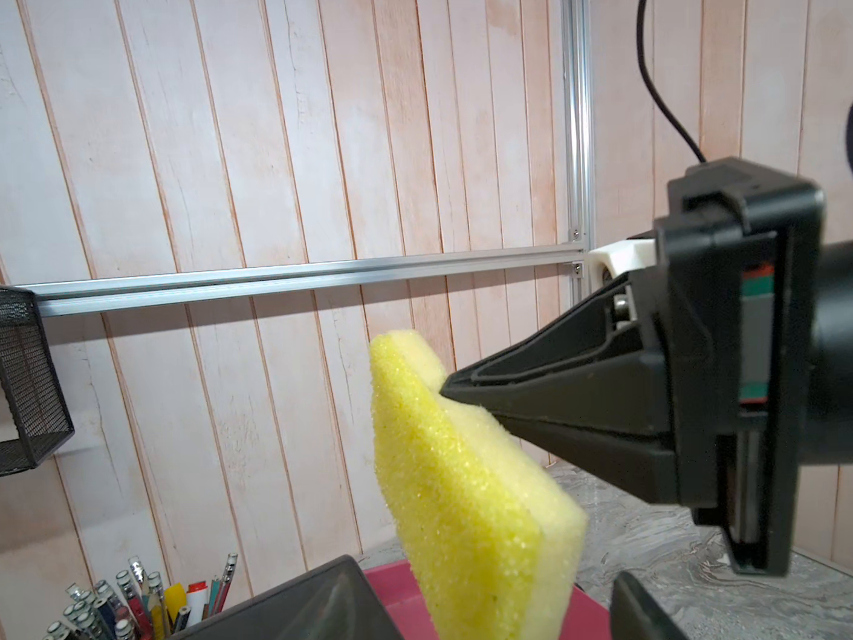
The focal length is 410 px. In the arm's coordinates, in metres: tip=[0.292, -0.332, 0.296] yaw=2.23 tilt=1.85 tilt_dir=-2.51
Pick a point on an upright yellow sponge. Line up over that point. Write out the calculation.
Upright yellow sponge: at (475, 523)
Spot straight below the gripper: (479, 590)
Offset right in the image ≈ 0.000 m
Offset up in the image ≈ 0.009 m
Image right, in the arm's axes = (cos(yaw), sin(yaw)) = (cos(2.23), sin(2.23)) = (-0.612, 0.790)
Image up, in the arm's axes = (-sin(yaw), cos(yaw)) = (-0.790, -0.612)
Move = offset right × image right + offset up × image up = 0.000 × (-0.612, 0.790) + 0.009 × (-0.790, -0.612) = (-0.007, -0.006) m
Target = tip + move = (0.292, -0.332) + (-0.007, -0.006) = (0.285, -0.338) m
Distance to move = √((-0.007)² + (-0.006)²) = 0.009 m
Lined up already (within 0.02 m)? 0.009 < 0.02, so yes
